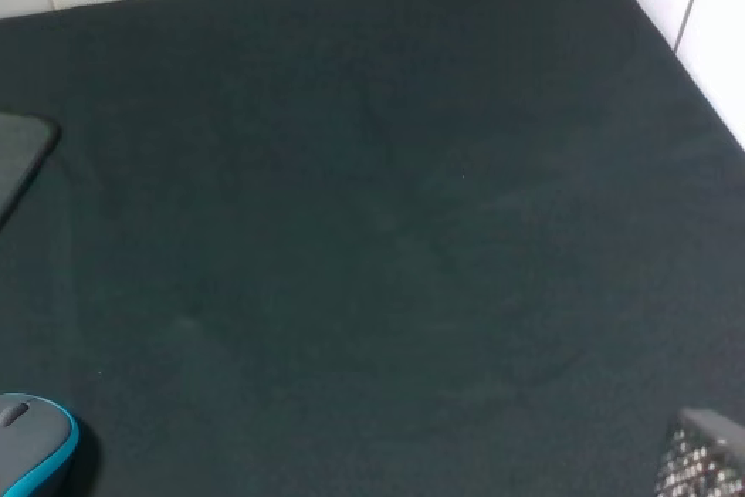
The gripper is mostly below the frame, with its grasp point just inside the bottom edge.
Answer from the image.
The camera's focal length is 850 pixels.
Estimate the camera's range to the mouse at (21, 446). Approximately 14.7 in
so is the mouse at (21, 446) left of the tool tip or what
Answer yes or no. Yes
